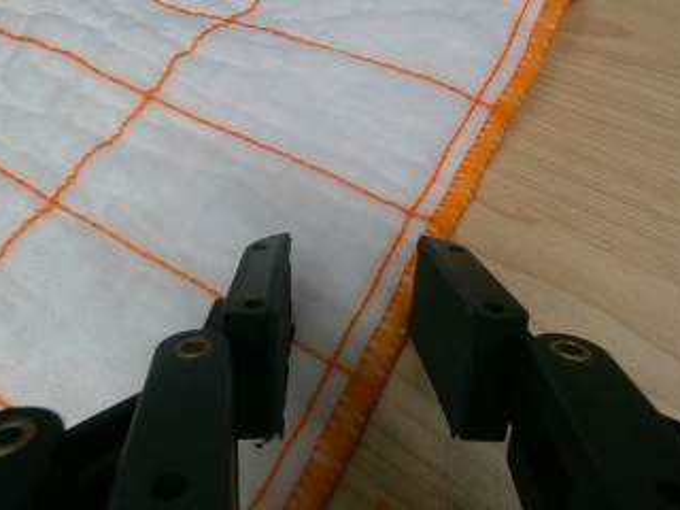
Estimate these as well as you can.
Who's closer to the camera, the orange hem at (489, 130) or the spot at (321, 262)?
(A) the spot at (321, 262)
(B) the orange hem at (489, 130)
=> (A)
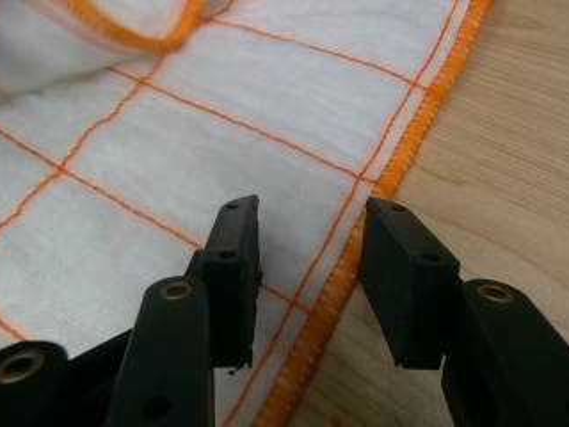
Who's closer to the camera, the cloth at (162, 134) or the spot at (344, 362)?
(A) the cloth at (162, 134)
(B) the spot at (344, 362)
=> (B)
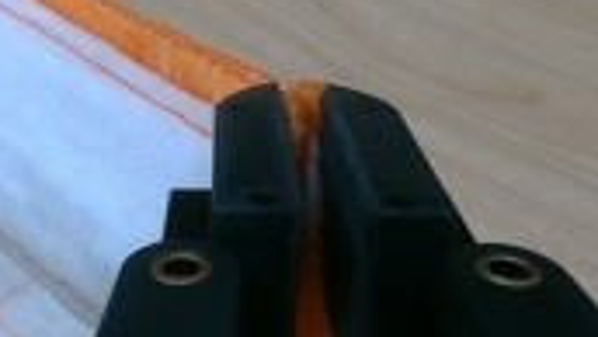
Who's closer to the camera, the cloth at (12, 102) or the spot at (241, 251)?
(A) the spot at (241, 251)
(B) the cloth at (12, 102)
=> (A)
